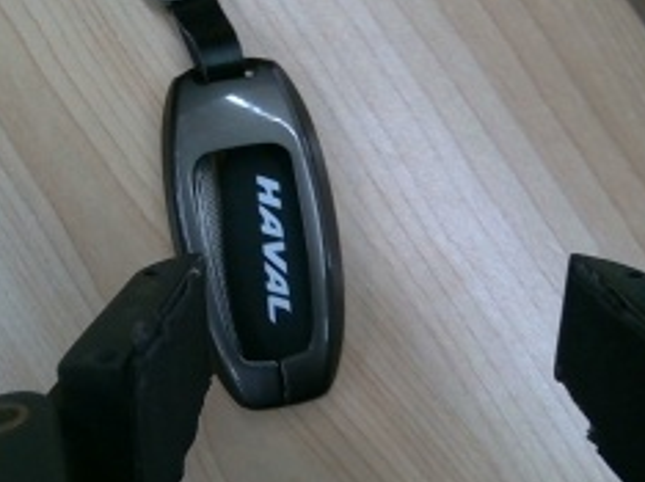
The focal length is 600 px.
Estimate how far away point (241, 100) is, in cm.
14.8
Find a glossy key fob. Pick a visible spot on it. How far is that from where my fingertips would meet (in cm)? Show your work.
Where the fingertips would meet: at (379, 296), depth ≈ 11.2 cm
Glossy key fob: at (249, 199), depth ≈ 14.9 cm
Forward = object depth − fingertip depth = 14.9 − 11.2 = 3.7 cm
Right of the fingertips ≈ -2.9 cm
Down from the fingertips ≈ -2.2 cm
Straight-line distance = √(forward² + right² + down²) = √(3.7² + (-2.9)² + (-2.2)²) = 5.2 cm
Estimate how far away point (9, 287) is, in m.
0.16
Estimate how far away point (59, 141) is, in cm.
16.4
